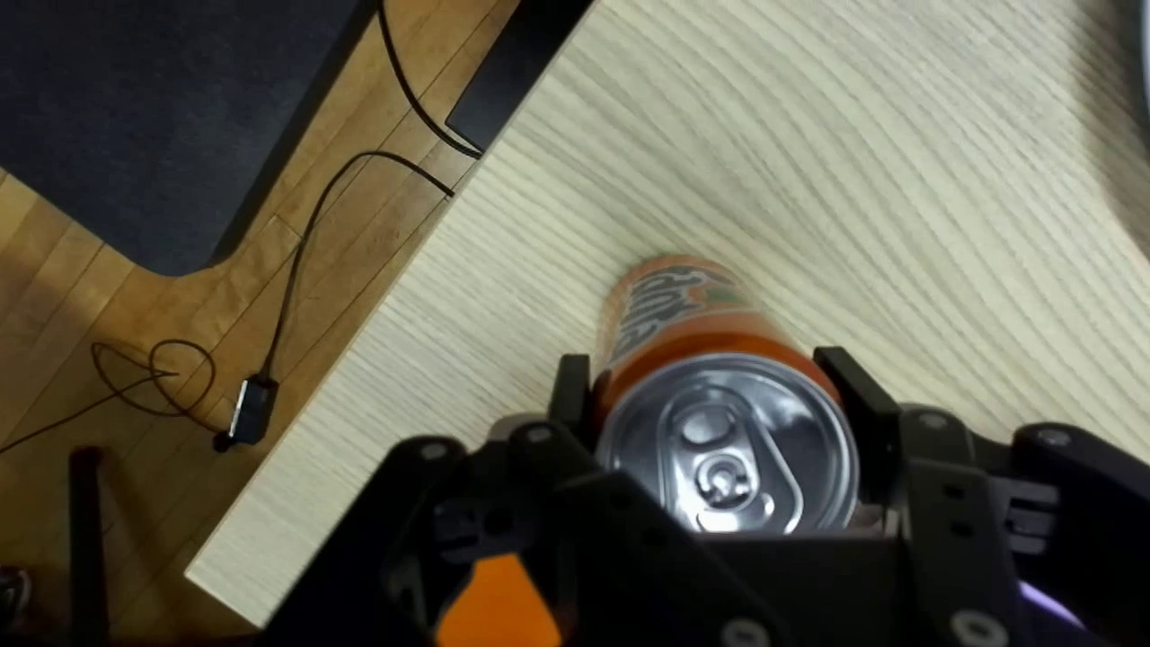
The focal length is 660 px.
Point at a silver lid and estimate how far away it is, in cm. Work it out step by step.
Location: (724, 429)
Endpoints: (599, 441), (854, 444)
Span in pixels = sqrt((854 - 599)^2 + (444 - 441)^2) = 255 px
Physical span ≈ 5.3 cm
Depth = focal length * physical span / span in pixels = 660 * 5.3 / 255 = 13.7 cm
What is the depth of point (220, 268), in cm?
104.3
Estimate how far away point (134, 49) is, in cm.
21.1
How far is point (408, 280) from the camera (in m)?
0.243
